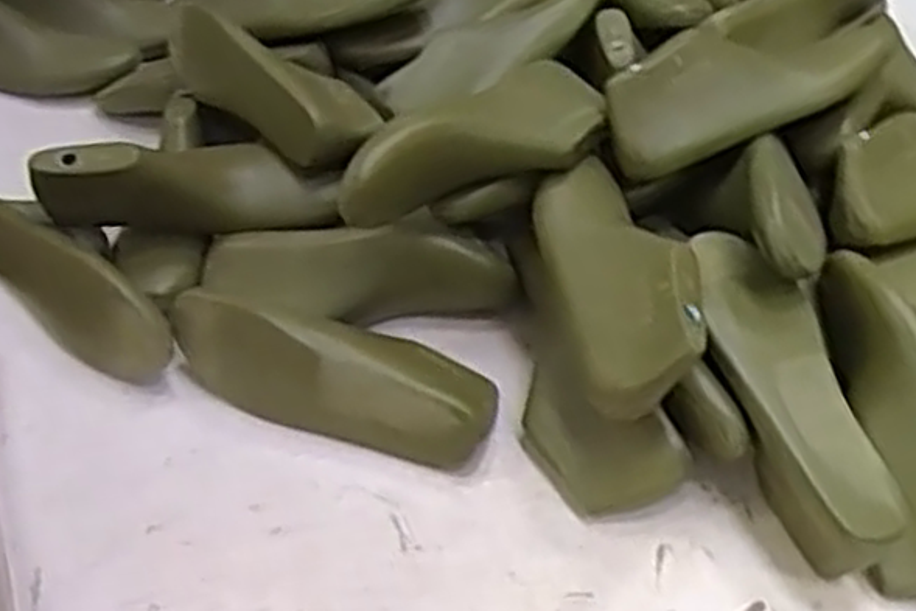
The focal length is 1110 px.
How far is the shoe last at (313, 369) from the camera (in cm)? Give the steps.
Edge pixels: (171, 321), (496, 414)
Real span ≈ 25.1 cm
Apparent span = √((496 - 171)² + (414 - 321)²) = 338 px
Distance = focal length × real span / apparent span = 1110 × 25.1 / 338 = 82.4 cm
